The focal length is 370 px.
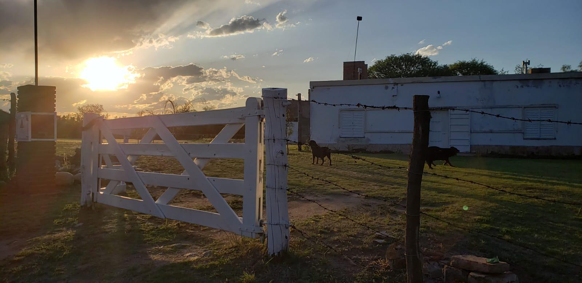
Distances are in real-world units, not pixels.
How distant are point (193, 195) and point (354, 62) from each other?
60.7 ft

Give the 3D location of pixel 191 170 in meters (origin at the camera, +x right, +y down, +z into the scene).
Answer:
(-1.20, 0.35, 4.52)

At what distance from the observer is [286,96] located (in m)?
3.87

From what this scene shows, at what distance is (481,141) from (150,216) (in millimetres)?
16567

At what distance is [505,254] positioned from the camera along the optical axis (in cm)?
417

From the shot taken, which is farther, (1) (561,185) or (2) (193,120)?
(1) (561,185)

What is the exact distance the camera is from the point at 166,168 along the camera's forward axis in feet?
37.3

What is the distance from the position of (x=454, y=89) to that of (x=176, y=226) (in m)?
16.5

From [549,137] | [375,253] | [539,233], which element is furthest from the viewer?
[549,137]

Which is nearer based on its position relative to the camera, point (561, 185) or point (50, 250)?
point (50, 250)

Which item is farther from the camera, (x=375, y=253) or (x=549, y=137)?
(x=549, y=137)

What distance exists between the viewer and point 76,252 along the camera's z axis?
4.35 meters

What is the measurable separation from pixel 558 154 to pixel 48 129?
19877 mm

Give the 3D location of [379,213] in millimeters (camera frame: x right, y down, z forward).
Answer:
(1381, 1129, 5801)

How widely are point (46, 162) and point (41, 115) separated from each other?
1.04 metres

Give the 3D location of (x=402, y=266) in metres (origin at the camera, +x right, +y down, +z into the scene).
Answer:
(1.09, 1.22, 3.64)

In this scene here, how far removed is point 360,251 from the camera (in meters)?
4.18

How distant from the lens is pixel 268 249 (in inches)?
152

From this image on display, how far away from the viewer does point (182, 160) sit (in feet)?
15.2

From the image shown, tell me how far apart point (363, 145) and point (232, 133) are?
1558cm

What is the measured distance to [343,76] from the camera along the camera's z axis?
24.4 meters

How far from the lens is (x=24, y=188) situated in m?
7.91

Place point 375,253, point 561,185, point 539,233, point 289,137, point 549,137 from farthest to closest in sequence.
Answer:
point 289,137 > point 549,137 > point 561,185 > point 539,233 > point 375,253
